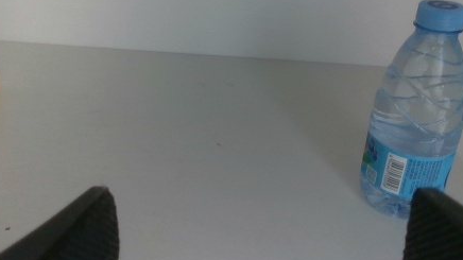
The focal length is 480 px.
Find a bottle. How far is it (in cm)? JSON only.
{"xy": [421, 98], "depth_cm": 33.4}
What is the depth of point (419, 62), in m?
0.329
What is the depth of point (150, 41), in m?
0.644
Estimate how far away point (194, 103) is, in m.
0.527
